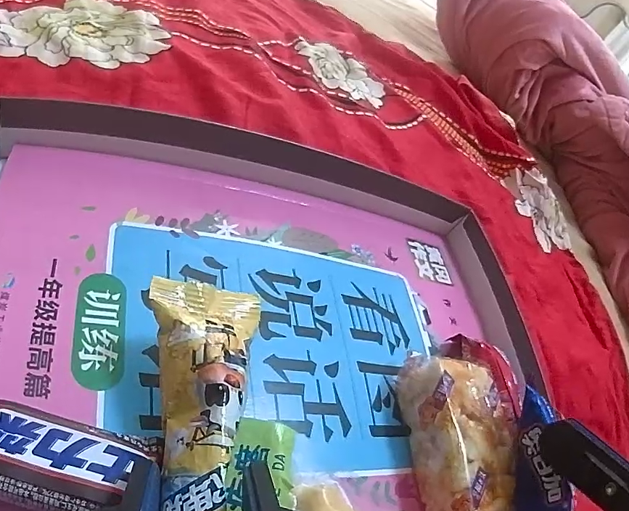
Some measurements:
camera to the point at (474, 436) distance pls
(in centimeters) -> roughly 17.4 cm
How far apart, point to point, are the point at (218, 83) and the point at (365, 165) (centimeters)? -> roughly 11.4 cm
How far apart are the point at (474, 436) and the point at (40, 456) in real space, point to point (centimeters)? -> roughly 16.8 cm
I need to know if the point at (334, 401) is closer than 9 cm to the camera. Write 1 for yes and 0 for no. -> 0
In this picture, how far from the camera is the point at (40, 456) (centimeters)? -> roughly 9.8 cm
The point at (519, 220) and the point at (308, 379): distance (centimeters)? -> roughly 32.8 cm
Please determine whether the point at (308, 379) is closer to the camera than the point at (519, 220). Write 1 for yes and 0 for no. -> 1
